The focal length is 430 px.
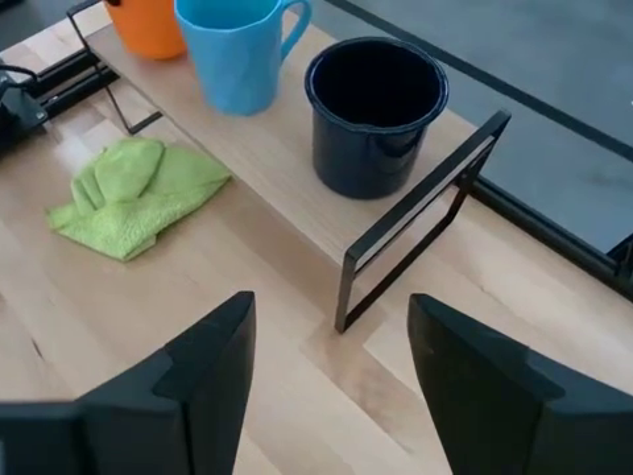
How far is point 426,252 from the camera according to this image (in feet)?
1.650

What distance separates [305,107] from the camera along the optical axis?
416 mm

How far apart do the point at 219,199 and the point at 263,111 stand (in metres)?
0.160

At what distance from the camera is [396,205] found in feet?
1.056

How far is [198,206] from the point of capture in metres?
0.524

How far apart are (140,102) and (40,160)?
15.9 centimetres

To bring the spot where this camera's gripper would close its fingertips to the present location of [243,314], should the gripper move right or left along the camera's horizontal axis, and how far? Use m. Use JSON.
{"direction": "left", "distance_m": 0.022}

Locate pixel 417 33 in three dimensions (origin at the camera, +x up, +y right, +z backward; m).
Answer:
(0.961, 0.474, -2.032)

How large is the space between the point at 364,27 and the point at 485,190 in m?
1.815

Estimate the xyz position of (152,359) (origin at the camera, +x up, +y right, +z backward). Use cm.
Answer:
(-2.0, -2.6, -6.7)

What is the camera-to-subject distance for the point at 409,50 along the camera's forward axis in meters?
0.324

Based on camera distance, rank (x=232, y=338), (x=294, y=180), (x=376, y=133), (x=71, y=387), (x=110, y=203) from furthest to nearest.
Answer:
(x=110, y=203)
(x=71, y=387)
(x=294, y=180)
(x=376, y=133)
(x=232, y=338)

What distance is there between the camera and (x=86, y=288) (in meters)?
0.473

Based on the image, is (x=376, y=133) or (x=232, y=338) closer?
(x=232, y=338)

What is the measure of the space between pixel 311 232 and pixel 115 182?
0.299 metres

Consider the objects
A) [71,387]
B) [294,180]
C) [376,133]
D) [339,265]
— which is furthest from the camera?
[71,387]

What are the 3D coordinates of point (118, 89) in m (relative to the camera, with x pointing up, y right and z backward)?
(0.223, -0.298, -0.630)

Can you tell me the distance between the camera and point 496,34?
6.642 ft

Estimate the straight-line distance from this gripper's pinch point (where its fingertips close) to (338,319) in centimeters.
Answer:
32.0

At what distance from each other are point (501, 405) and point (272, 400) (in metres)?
0.382

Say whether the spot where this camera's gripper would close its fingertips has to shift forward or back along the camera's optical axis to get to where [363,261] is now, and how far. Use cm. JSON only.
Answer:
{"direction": "forward", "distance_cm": 20.8}

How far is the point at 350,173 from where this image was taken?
33.4 centimetres

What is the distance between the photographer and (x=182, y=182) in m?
0.535

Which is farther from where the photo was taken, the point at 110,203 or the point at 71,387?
the point at 110,203

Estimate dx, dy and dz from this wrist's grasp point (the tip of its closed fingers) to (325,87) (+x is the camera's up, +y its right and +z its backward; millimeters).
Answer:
(133, 0, -218)

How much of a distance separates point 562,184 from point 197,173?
1.486 meters
